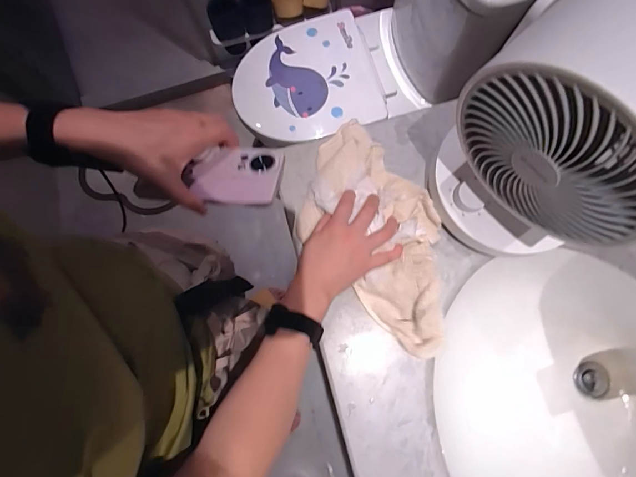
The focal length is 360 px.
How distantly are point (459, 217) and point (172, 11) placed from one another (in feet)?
5.298

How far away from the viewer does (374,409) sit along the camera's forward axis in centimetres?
46.1

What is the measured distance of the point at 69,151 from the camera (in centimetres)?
33.9

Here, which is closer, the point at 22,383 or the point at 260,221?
the point at 22,383

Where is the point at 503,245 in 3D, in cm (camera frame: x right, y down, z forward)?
(22.9, 0.9, 44.5)

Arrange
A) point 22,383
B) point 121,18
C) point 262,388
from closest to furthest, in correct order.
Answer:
point 22,383 → point 262,388 → point 121,18

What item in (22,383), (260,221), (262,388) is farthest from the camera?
(260,221)

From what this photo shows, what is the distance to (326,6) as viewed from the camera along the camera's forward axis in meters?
1.211

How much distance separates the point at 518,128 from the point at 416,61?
838 millimetres

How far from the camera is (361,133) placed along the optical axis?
1.734 feet

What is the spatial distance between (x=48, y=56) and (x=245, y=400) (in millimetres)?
1461

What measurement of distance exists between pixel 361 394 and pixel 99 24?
1.842 metres

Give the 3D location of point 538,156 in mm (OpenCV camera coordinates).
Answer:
(181, -67, 296)

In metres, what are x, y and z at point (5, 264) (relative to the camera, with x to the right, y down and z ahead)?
(-0.186, 0.016, 0.214)

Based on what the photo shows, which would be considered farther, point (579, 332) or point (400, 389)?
point (579, 332)

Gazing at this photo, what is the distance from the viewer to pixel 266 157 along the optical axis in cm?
41.4

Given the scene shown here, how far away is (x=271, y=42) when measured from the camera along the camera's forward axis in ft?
3.285

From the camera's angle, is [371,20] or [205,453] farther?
[371,20]

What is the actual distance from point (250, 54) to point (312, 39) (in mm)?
177

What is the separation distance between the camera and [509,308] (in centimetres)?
59.5

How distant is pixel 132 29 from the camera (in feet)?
5.091

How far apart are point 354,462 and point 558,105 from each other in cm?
44.1

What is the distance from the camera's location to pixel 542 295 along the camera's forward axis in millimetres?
591
